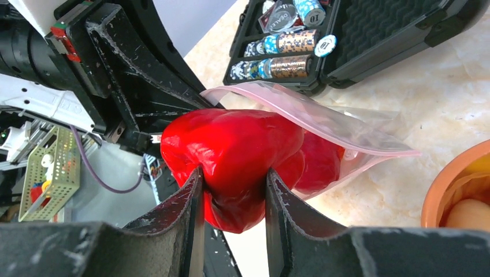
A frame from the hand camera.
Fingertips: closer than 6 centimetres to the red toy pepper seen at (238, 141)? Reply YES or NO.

YES

